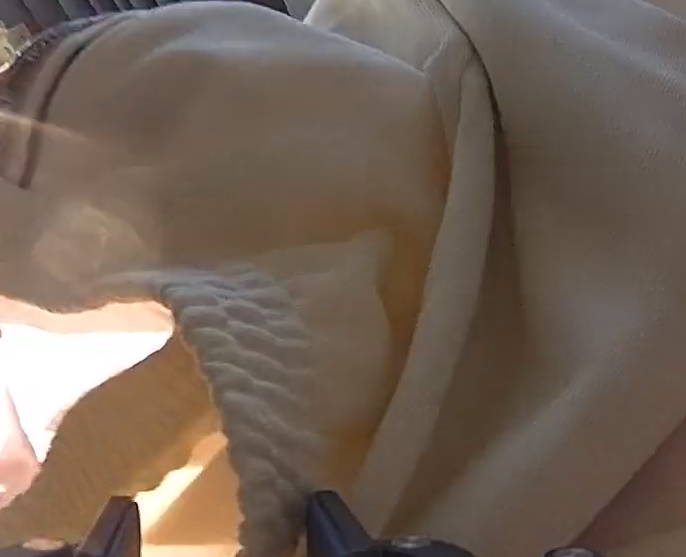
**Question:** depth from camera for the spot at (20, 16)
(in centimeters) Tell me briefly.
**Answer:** About 176.2 cm.

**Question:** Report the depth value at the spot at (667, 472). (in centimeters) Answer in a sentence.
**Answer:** It's roughly 19.7 cm from the lens.

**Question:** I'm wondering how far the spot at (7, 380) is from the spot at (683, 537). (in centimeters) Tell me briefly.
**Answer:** approx 37.2 cm

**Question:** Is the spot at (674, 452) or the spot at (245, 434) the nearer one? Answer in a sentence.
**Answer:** I'd say the spot at (245, 434).

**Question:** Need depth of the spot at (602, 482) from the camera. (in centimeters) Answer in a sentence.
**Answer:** I'd say 18.7 cm.

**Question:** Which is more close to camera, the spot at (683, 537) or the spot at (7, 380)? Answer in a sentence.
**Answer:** It looks like the spot at (683, 537) is nearer.

